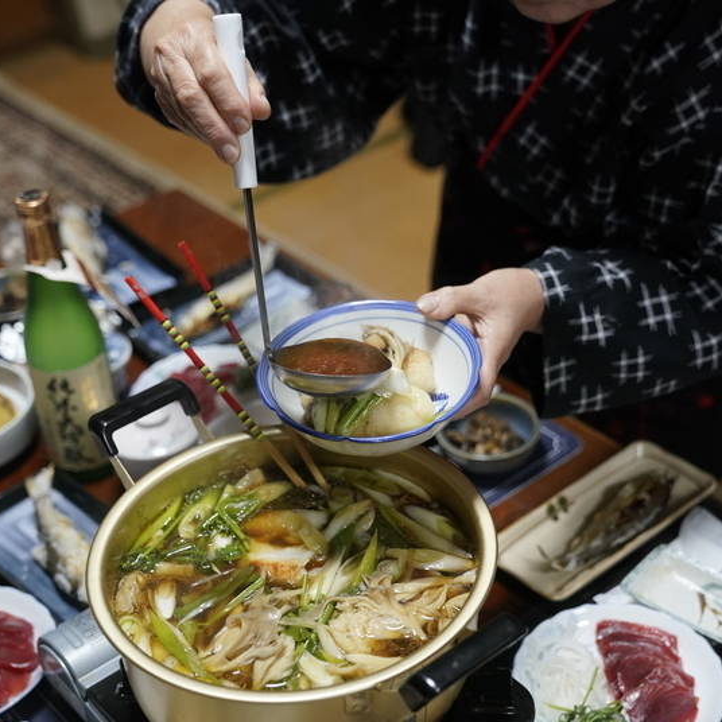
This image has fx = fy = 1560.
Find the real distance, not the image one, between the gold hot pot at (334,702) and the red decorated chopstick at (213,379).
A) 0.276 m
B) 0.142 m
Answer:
A)
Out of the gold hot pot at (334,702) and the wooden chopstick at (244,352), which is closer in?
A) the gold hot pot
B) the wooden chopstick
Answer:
A)
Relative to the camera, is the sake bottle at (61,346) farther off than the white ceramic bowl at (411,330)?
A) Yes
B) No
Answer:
A)
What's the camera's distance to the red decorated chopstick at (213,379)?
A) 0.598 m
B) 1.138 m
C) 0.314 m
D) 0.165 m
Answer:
B)
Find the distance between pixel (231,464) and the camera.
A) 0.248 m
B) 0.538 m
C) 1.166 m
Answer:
C)
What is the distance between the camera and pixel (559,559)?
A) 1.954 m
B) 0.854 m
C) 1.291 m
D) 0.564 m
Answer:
C)
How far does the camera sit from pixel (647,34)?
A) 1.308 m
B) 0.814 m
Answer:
A)
